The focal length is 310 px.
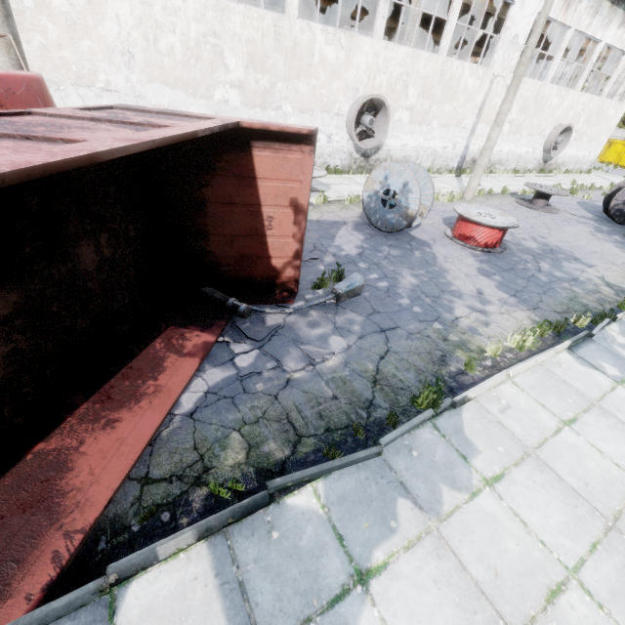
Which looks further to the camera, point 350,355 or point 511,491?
point 350,355

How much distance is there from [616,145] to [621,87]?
1506 cm

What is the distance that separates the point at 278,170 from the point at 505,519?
18.4ft

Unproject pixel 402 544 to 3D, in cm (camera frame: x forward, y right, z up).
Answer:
(326, 94, -242)

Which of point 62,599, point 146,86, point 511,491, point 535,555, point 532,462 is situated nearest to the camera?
point 62,599

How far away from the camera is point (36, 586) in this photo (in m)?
2.57

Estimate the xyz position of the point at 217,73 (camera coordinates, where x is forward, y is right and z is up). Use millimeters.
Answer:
(11234, -3423, 8584)

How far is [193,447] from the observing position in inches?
149

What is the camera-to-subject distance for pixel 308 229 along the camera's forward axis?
31.7 feet

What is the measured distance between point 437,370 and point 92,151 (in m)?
5.36

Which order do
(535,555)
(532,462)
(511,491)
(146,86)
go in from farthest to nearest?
(146,86), (532,462), (511,491), (535,555)

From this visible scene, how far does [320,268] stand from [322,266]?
12 centimetres

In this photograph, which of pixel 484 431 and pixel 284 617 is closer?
pixel 284 617

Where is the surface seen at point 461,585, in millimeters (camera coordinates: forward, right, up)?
(3051, 1454, -2665)

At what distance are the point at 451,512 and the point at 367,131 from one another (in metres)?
16.4

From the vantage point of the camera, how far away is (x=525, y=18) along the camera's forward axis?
16188 mm

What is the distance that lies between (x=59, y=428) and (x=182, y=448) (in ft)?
4.64

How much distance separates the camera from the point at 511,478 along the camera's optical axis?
4008mm

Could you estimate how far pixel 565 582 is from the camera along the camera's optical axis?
3182mm

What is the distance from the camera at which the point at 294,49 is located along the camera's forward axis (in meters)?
12.0

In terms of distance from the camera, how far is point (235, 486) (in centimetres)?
338

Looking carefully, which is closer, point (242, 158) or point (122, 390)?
point (122, 390)

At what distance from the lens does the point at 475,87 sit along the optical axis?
1712cm
